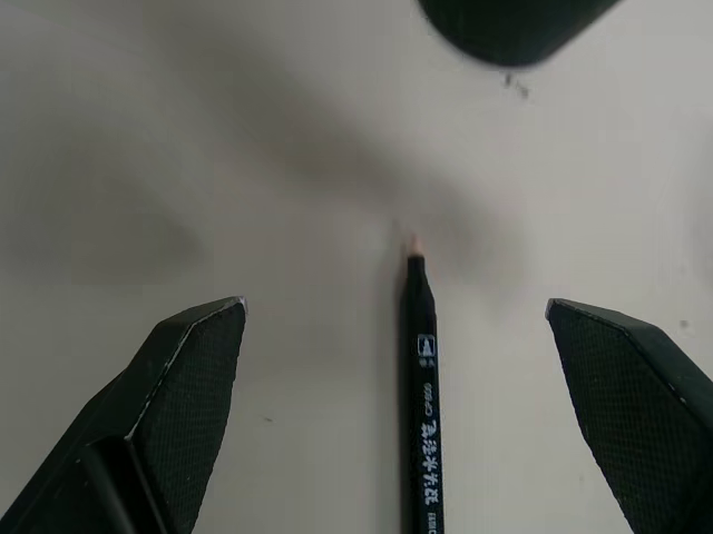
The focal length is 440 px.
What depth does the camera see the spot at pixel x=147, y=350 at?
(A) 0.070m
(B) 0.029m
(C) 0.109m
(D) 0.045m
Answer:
(A) 0.070m
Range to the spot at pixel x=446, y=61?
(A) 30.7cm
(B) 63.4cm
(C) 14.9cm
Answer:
(C) 14.9cm
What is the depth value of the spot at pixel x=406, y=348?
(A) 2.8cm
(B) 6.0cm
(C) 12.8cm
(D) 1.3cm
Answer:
(C) 12.8cm
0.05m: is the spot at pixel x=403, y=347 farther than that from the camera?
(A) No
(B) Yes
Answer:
(B) Yes
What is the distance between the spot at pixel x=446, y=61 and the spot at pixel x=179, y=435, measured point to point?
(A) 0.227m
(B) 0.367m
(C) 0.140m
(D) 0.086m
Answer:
(C) 0.140m
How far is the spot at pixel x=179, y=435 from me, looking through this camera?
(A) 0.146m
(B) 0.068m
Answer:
(B) 0.068m
